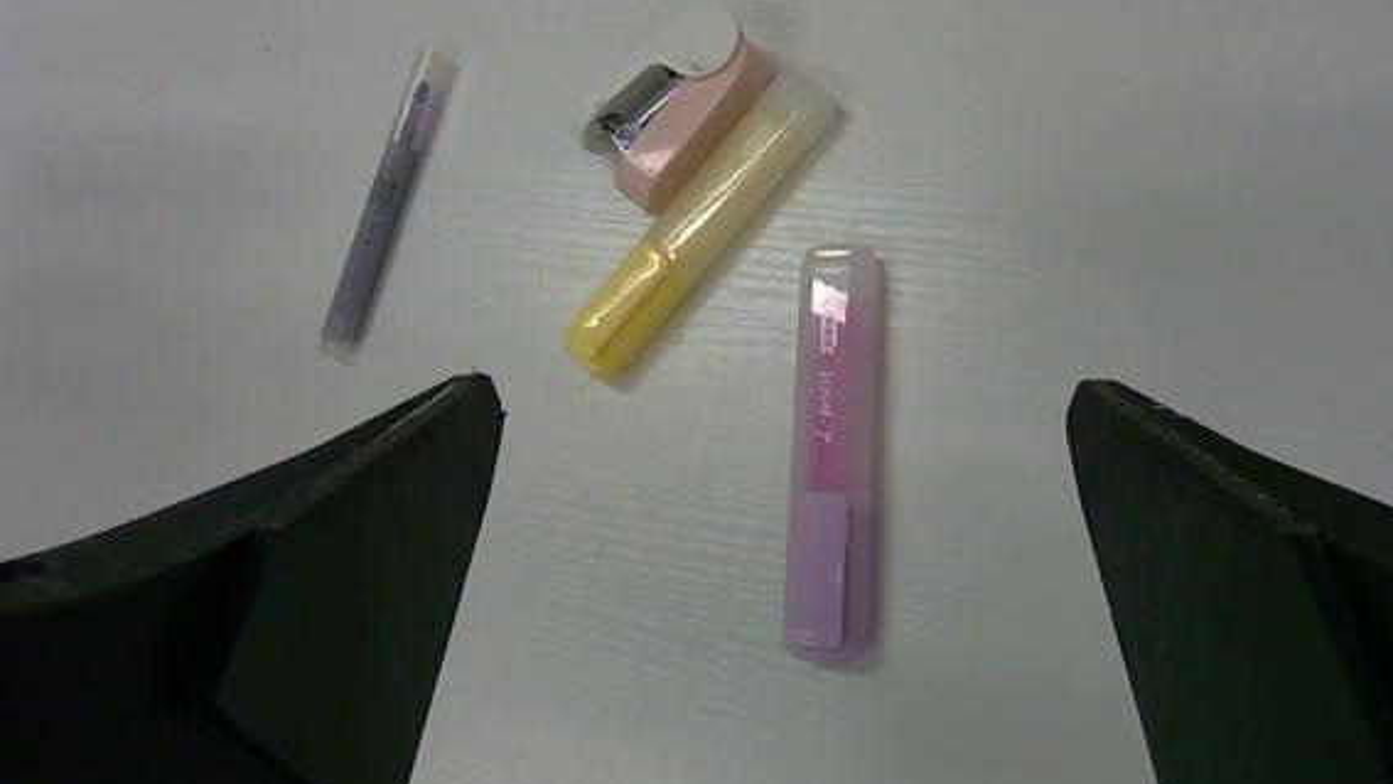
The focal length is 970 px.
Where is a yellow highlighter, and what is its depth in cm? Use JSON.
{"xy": [777, 131], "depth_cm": 30.6}
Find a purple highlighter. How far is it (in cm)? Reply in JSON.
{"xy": [838, 323], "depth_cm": 28.2}
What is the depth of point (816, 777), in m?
0.262
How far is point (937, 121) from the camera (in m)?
0.303
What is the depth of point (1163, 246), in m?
0.272
